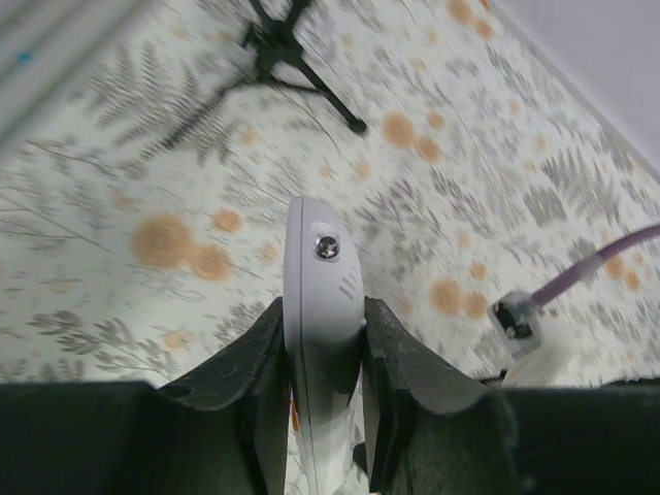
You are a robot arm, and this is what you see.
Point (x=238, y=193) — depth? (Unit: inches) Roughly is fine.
Approximately 15 in
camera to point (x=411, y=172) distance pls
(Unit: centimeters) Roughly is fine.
Approximately 47 cm
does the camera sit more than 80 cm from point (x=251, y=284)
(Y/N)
N
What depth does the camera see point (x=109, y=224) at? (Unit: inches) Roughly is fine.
Approximately 14 in
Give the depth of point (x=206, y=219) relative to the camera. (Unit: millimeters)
Approximately 374 mm
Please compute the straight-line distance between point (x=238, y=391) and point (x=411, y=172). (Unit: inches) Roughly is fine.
Approximately 17 in
